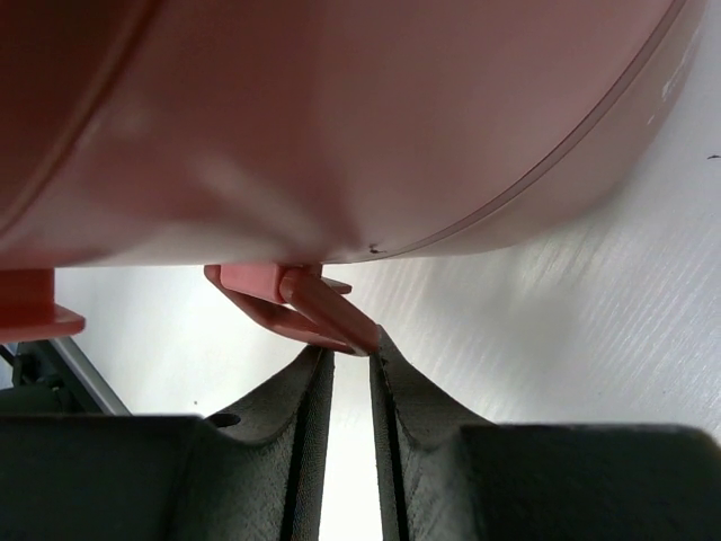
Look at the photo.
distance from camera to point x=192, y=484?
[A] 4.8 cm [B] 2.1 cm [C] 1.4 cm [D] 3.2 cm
[D] 3.2 cm
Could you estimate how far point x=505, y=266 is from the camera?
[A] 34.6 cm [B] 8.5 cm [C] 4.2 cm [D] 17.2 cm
[D] 17.2 cm
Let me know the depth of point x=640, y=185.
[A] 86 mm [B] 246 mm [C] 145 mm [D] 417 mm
[C] 145 mm
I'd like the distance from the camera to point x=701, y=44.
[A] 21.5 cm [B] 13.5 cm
[B] 13.5 cm
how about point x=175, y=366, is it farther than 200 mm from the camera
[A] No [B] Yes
[B] Yes
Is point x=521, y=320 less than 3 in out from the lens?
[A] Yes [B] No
[B] No
